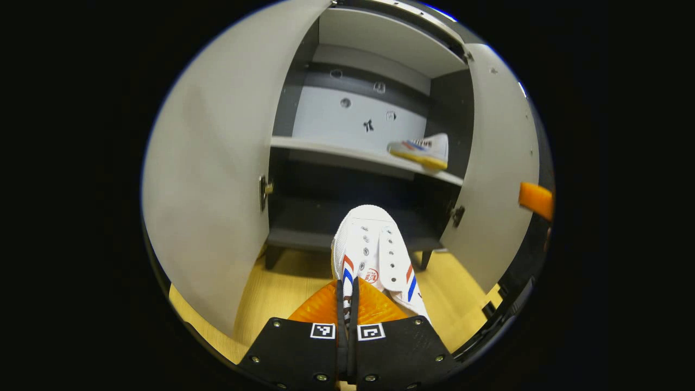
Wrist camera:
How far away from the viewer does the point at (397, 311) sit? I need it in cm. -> 7.6
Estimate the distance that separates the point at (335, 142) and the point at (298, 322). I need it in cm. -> 30.5
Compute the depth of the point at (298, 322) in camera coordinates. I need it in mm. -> 57
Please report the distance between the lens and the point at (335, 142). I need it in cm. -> 30.3
